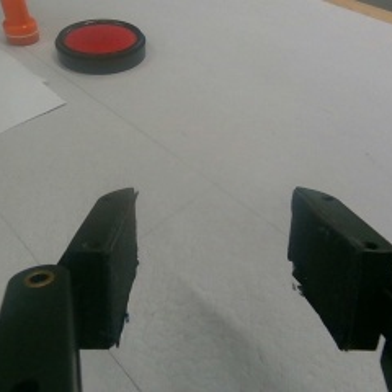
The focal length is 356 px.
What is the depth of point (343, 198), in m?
0.185
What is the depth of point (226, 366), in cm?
12.7
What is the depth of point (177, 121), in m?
0.224
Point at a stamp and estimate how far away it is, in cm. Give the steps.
Location: (16, 20)
Edges: (4, 23), (35, 20)
Apparent size = √((35 − 4)² + (23 − 20)²) = 31 px
Real size ≈ 2.3 cm
Depth = focal length × real size / apparent size = 356 × 2.3 / 31 = 26.4 cm
